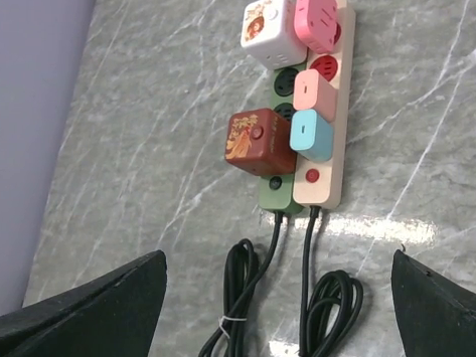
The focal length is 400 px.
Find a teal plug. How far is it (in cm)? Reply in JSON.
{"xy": [311, 133], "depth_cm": 39.1}
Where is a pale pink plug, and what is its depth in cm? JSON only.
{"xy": [315, 93], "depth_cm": 39.7}
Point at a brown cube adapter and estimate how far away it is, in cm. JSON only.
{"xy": [260, 142], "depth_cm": 40.0}
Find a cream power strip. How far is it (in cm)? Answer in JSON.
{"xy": [313, 180], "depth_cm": 43.0}
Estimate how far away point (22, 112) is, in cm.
75.4
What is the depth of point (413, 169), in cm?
40.9
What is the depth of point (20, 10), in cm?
74.0
